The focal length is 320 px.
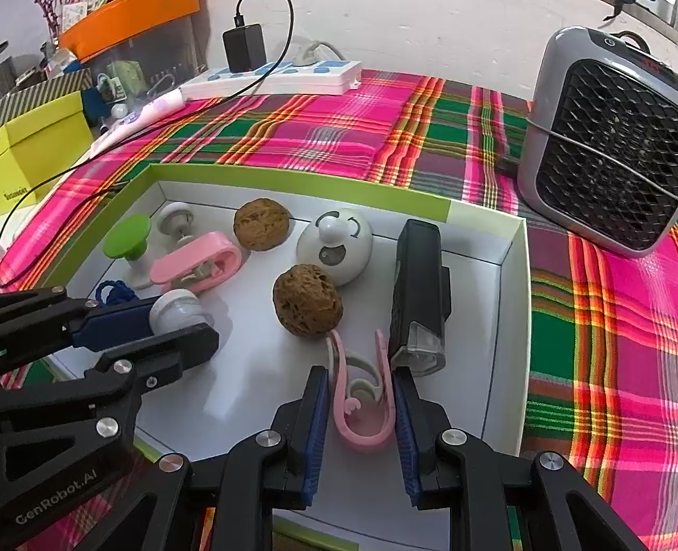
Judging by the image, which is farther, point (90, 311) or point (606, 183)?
point (606, 183)

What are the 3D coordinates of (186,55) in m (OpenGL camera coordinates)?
(-0.285, 0.407, -0.444)

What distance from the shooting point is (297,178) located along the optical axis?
16.4cm

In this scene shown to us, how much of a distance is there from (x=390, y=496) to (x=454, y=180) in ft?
0.63

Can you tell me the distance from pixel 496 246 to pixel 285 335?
11.2cm

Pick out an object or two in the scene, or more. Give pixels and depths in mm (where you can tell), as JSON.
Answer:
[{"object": "pink clip", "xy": [361, 405], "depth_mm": 107}, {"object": "yellow box", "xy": [28, 148]}, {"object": "grey heater", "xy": [616, 142]}]

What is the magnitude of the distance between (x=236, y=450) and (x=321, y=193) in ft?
0.43

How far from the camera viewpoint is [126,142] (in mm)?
318

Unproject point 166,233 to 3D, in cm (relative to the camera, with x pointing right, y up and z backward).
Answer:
(-10.4, 2.6, -17.5)

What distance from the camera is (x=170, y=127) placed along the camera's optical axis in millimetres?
320

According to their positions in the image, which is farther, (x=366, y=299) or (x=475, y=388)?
(x=366, y=299)

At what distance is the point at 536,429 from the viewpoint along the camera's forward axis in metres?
0.10

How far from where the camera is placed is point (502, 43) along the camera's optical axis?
12.78 inches

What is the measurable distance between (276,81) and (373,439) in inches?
14.95

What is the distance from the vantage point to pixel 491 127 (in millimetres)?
269

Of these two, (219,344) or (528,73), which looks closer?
(219,344)

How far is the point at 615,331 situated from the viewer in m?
0.13

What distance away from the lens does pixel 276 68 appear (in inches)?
13.60
